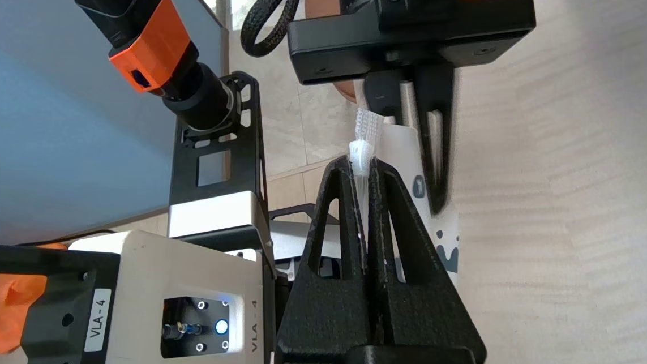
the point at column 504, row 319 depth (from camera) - 23cm
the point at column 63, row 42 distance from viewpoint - 81cm
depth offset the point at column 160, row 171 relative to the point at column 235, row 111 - 56cm
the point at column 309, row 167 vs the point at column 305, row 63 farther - The point at column 309, row 167
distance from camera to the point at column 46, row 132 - 92cm
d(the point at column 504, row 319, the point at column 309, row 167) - 111cm
